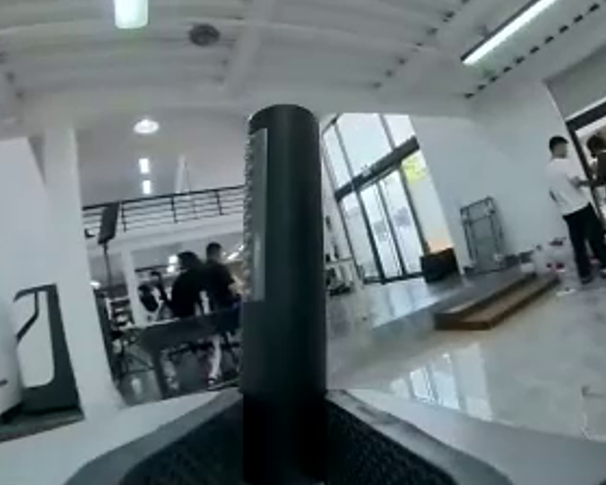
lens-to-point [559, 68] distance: 11.5 ft
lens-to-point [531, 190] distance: 14.2 ft
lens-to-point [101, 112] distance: 8.0 ft
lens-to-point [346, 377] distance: 9.4 ft
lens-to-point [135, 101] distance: 8.5 ft
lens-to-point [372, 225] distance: 20.6 ft
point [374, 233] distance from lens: 20.6 ft
